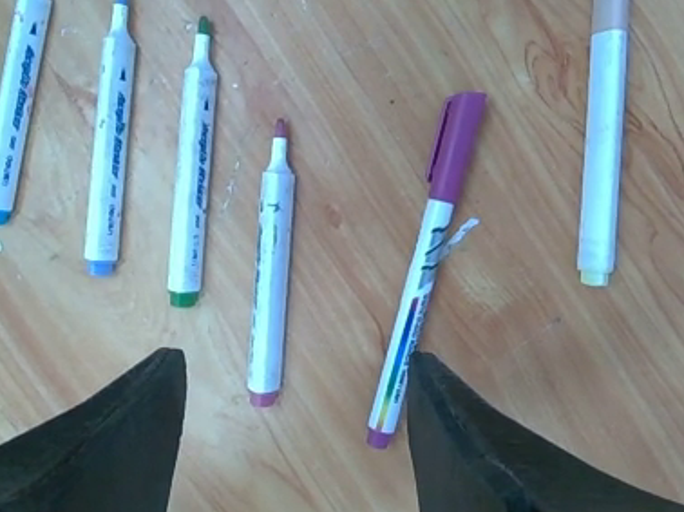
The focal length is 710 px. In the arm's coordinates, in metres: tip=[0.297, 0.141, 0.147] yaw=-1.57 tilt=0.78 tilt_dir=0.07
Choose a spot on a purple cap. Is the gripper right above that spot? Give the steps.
Purple cap: pixel (460, 143)
Spot straight below the gripper: (330, 295)
Error right in the image ~ 0.049 m
Error up in the image ~ 0.058 m
Image right, in the arm's axes = (cos(yaw), sin(yaw)) = (cos(-1.57), sin(-1.57)) = (0.001, -1.000)
Image up, in the arm's axes = (-sin(yaw), cos(yaw)) = (1.000, 0.001)
Move = error right * image right + error up * image up = 0.049 * (0.001, -1.000) + 0.058 * (1.000, 0.001) = (0.058, -0.049) m
Target = tip + move = (0.297, 0.141) + (0.058, -0.049) = (0.355, 0.092) m
Length of the move = sqrt(0.058**2 + (-0.049)**2) = 0.076 m
Lined up (within 0.02 m)? 0.076 >= 0.02, so no
